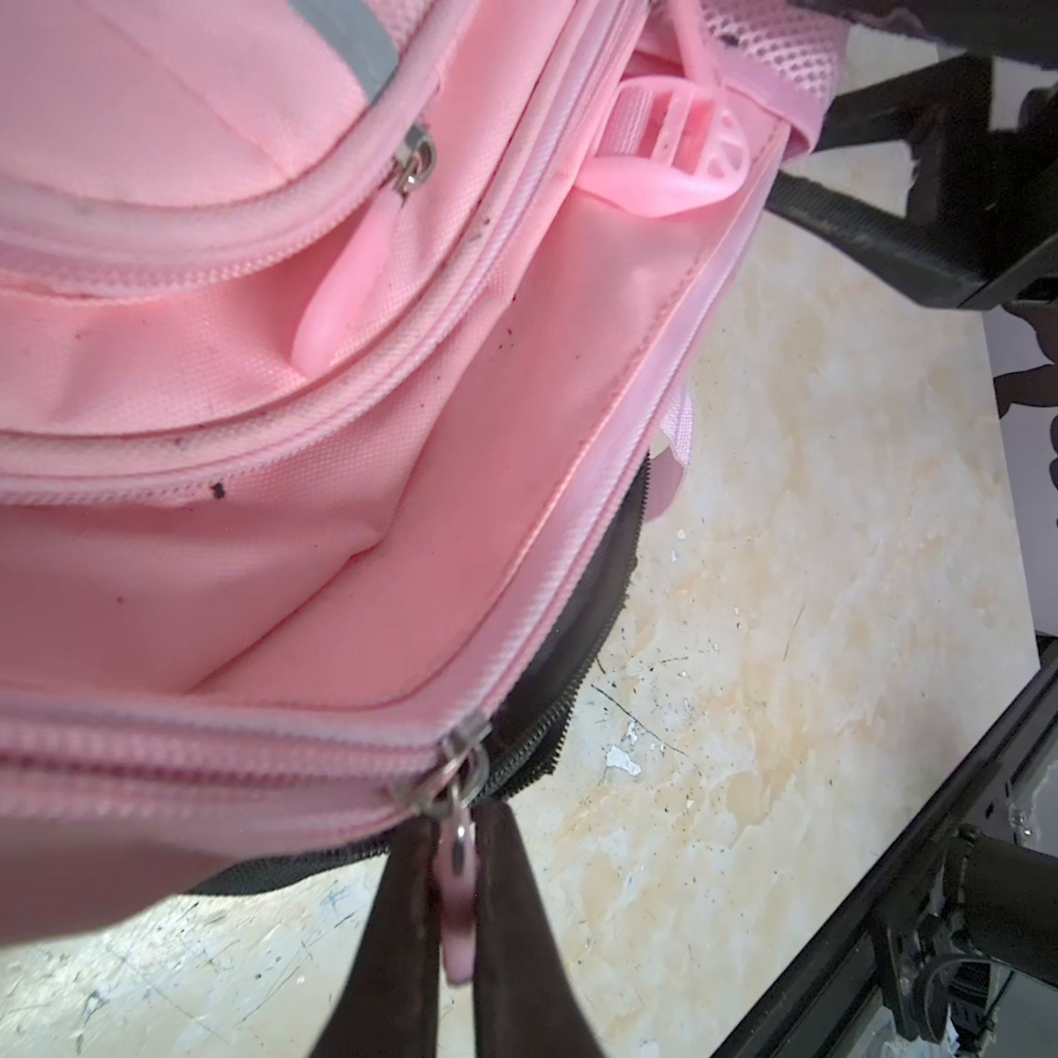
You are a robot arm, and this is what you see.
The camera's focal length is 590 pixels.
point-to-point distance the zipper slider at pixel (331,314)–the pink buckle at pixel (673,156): 0.087 meters
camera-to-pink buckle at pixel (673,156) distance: 0.133 meters
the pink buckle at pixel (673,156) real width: 0.035 meters
